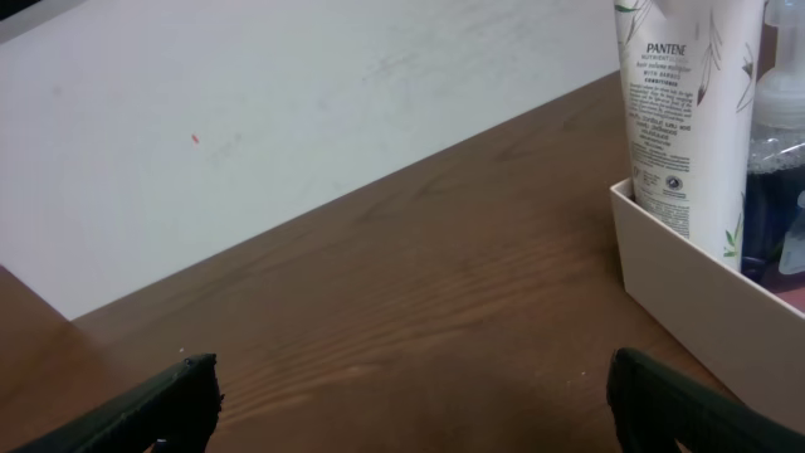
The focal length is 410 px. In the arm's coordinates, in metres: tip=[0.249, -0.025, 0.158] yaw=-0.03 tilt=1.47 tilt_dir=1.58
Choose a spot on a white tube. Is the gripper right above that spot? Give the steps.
White tube: pixel (688, 39)
Where the gripper would land: below the picture
Gap right in the picture ≈ 0.128 m
Gap up in the picture ≈ 0.118 m
Picture right, in the arm's axes = (cos(yaw), sin(yaw)) = (cos(-0.03), sin(-0.03)) = (1.000, -0.030)
Picture up, in the arm's axes = (-sin(yaw), cos(yaw)) = (0.030, 1.000)
Move = gap right · picture right + gap up · picture up = 0.128 · (1.000, -0.030) + 0.118 · (0.030, 1.000) = (0.132, 0.114) m
Goal = tip + move = (0.249, -0.025) + (0.132, 0.114) = (0.381, 0.089) m
Length of the move = √(0.132² + 0.114²) = 0.174 m
Lined up (within 0.02 m)? 0.174 ≥ 0.02, so no
